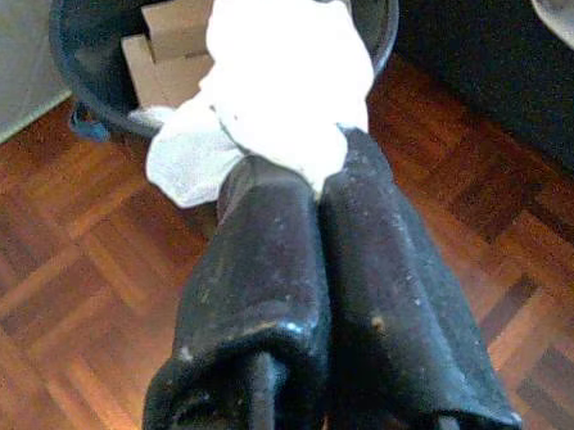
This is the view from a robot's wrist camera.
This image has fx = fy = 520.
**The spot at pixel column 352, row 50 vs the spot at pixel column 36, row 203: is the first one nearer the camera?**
Yes.

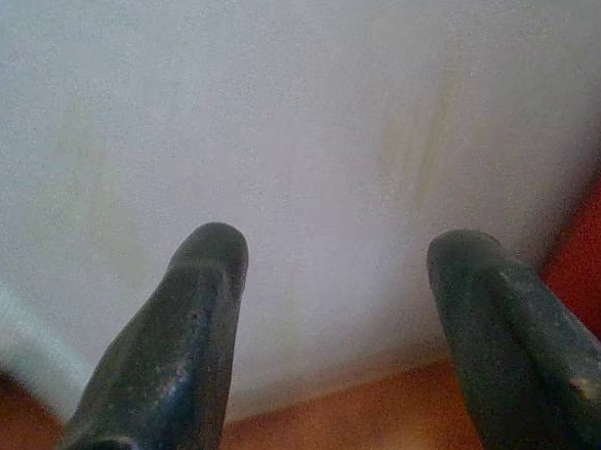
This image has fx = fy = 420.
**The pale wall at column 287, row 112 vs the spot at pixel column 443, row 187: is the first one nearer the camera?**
Yes.

